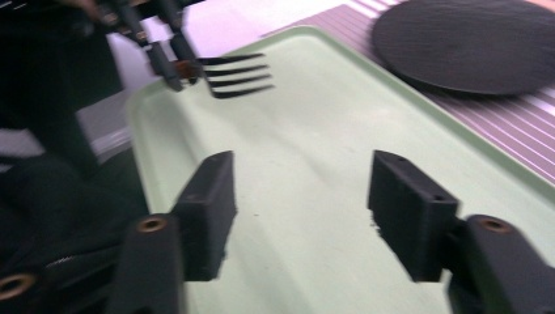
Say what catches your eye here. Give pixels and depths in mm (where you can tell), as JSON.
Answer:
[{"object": "dark round plate", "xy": [467, 42], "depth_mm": 328}, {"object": "striped mat", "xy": [524, 123], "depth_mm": 253}, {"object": "tines", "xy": [236, 75]}]

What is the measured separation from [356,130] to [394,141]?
0.118 feet

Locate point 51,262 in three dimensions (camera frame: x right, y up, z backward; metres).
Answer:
(-0.155, -0.073, -0.195)

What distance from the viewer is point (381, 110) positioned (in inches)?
11.14

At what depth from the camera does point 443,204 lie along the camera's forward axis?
2.73 inches

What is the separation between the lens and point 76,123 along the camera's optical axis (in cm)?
45.4

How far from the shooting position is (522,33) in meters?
0.324

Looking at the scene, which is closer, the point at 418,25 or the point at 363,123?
the point at 363,123

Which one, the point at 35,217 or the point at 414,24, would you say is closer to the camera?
the point at 35,217

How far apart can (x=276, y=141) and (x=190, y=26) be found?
296 millimetres

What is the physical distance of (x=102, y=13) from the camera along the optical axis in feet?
0.648

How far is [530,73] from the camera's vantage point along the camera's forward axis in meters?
0.284

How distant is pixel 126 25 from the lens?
20.4 centimetres

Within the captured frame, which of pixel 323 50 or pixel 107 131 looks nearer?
pixel 323 50

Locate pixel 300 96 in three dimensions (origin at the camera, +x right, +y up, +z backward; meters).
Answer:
(0.026, 0.066, -0.313)

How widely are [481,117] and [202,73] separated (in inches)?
10.09

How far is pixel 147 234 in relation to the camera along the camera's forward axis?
0.066m

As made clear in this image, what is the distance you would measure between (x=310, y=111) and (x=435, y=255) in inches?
9.19
